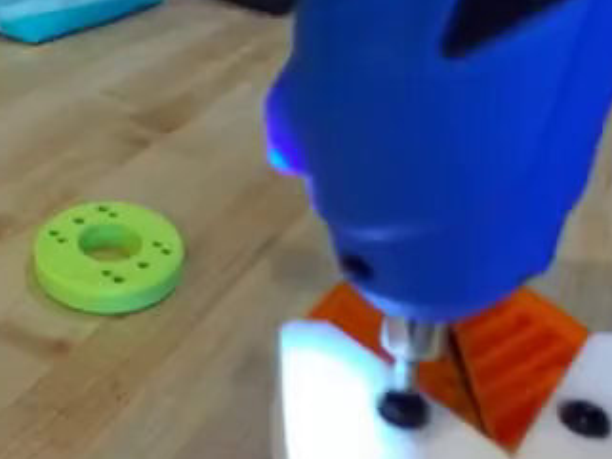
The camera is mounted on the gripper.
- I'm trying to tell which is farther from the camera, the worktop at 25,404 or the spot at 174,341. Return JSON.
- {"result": "spot at 174,341"}
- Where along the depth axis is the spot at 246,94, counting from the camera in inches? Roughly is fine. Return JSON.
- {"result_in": 25}
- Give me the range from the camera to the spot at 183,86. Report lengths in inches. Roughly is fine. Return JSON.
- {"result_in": 25}
